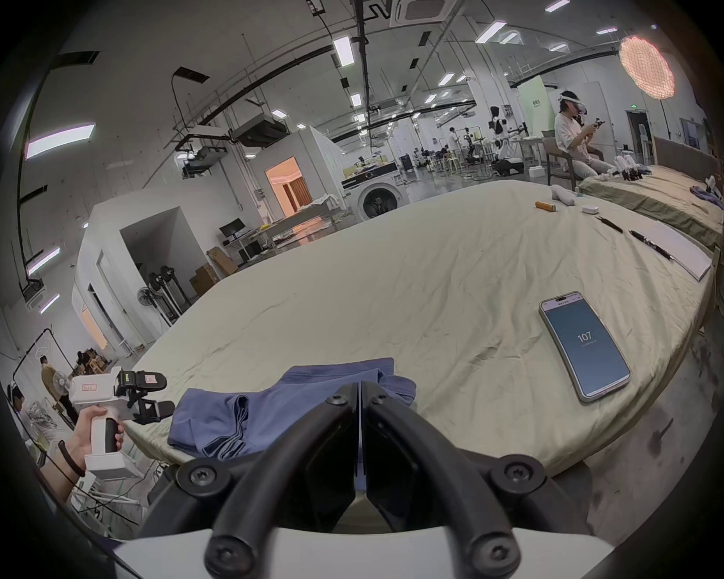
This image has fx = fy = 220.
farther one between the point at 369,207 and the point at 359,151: The point at 359,151.
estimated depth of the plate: Plate not found.
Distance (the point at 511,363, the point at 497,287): 6 inches.
